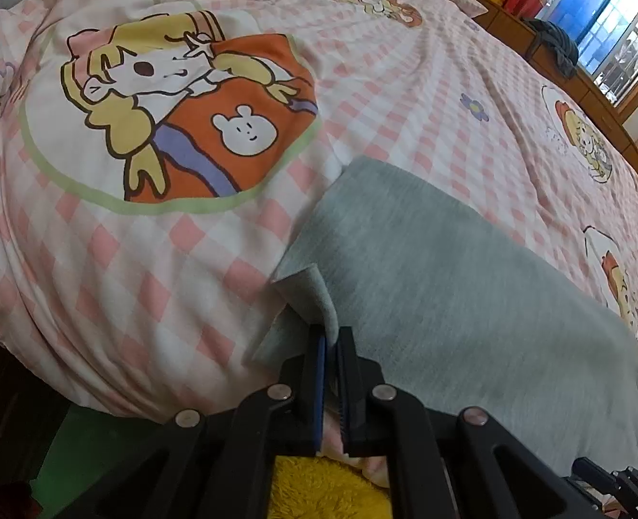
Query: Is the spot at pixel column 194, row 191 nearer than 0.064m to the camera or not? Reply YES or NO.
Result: NO
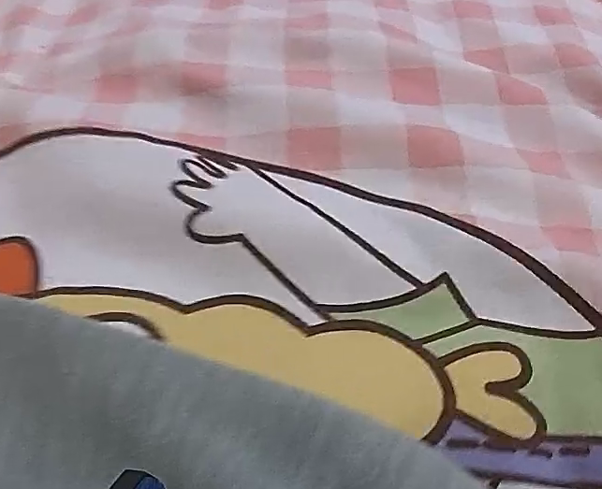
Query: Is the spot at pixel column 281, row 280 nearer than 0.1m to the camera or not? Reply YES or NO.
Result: NO
